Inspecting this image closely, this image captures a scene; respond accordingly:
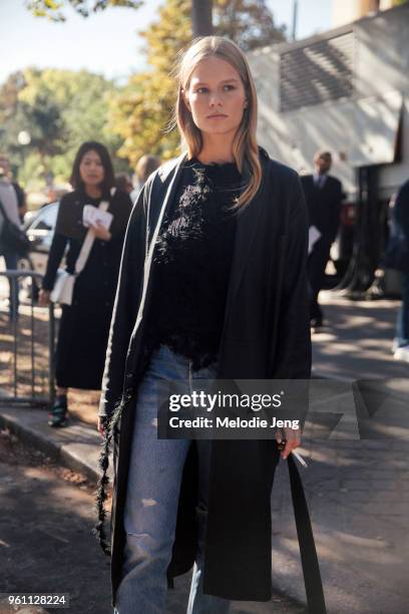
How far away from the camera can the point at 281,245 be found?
252 cm

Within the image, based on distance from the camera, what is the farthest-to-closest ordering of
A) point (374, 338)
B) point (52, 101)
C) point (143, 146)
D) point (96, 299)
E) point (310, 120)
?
point (52, 101), point (143, 146), point (310, 120), point (374, 338), point (96, 299)

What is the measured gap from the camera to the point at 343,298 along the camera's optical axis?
13805 mm

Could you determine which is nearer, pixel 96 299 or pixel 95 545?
pixel 95 545

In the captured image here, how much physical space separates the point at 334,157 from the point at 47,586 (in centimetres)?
1137

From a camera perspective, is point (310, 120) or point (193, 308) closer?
point (193, 308)

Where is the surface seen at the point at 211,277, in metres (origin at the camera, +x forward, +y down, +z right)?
(2.48, -0.09, 0.02)

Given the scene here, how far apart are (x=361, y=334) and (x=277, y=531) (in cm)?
623

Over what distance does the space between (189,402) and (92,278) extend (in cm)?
323

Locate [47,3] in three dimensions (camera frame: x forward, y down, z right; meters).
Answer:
(7.31, -2.61, -1.35)

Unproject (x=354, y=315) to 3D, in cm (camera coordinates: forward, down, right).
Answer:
(1184, 12, 209)

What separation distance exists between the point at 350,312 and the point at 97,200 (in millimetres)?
7087

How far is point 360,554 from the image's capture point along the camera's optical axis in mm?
3775

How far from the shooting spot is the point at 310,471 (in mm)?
4945

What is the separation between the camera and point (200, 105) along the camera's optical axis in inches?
101

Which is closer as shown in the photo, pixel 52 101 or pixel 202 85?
pixel 202 85

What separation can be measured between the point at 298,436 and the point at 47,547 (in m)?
1.88

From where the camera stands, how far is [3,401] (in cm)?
646

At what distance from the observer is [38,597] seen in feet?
11.2

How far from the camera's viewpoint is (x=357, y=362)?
8.32 meters

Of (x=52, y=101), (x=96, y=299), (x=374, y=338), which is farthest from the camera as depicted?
(x=52, y=101)

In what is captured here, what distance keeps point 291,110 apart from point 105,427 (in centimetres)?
1310

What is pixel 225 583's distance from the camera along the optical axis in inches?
98.8
